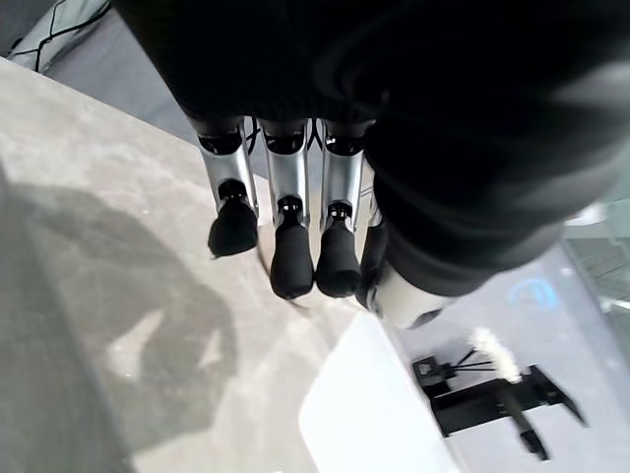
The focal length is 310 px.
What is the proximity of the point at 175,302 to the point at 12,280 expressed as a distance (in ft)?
0.238

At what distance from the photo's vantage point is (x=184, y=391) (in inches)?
6.44

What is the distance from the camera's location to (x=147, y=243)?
0.193m

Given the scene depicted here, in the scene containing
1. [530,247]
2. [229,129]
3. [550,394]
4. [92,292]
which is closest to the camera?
[530,247]

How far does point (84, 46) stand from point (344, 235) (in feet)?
2.575

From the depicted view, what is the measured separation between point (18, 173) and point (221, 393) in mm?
159

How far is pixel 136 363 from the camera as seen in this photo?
6.06 inches

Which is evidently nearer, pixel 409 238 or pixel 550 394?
pixel 409 238

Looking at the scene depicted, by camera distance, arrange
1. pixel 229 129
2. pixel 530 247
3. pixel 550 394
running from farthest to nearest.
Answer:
pixel 550 394, pixel 229 129, pixel 530 247

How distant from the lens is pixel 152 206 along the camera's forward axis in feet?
0.694

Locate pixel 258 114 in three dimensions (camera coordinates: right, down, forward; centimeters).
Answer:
(-1.6, -3.5, 7.8)

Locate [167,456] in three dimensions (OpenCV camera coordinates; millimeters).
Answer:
(-70, 92, 141)

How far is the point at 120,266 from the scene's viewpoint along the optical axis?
0.174 m

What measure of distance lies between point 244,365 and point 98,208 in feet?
0.423

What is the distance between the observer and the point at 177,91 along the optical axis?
0.246ft

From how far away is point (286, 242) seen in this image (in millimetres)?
141

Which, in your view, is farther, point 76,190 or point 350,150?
point 76,190

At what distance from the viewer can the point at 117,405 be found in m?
0.139

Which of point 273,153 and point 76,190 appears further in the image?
point 76,190

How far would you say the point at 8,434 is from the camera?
110 millimetres

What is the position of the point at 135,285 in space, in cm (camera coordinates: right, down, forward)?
(-10.5, 1.7, 17.4)

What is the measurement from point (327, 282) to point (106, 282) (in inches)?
4.82

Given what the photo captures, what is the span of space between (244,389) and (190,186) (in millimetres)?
166
